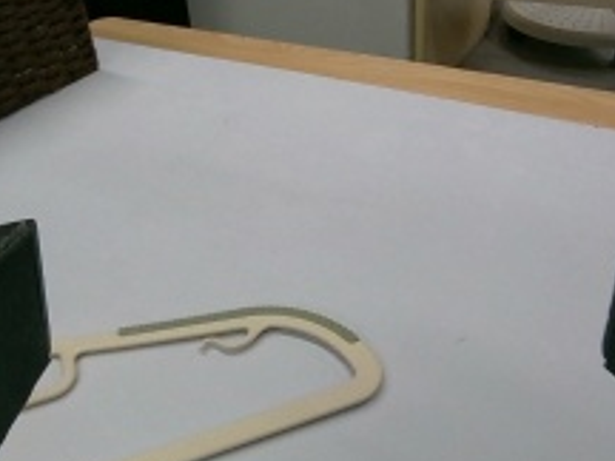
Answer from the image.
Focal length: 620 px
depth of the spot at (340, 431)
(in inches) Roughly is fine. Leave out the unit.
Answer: 10
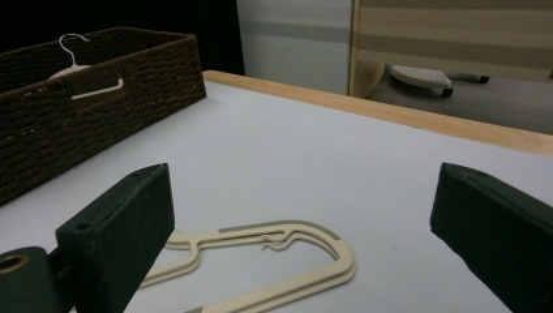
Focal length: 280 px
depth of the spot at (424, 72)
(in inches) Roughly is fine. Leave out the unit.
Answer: 69
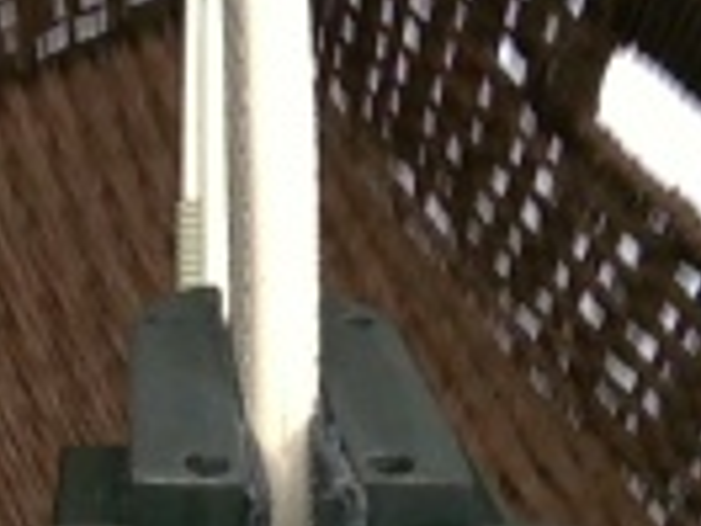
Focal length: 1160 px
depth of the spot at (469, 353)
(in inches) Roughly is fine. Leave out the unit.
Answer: 12
